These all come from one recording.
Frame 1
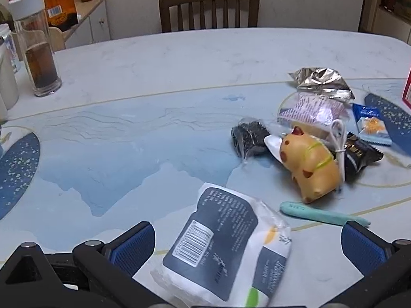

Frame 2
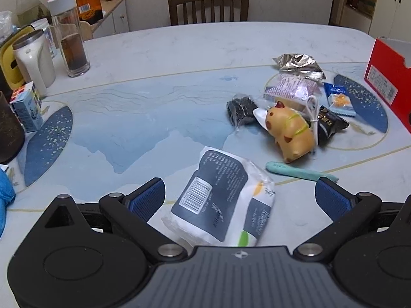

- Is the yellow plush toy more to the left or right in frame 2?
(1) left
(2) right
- 2
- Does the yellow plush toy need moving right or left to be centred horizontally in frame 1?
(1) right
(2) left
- 2
